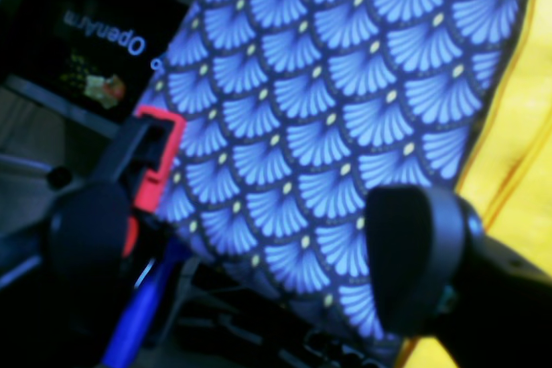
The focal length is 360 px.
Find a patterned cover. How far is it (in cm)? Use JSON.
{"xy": [329, 80], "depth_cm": 18.2}
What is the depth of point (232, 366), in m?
0.95
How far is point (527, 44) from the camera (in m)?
0.15
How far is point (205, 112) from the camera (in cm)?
19.9
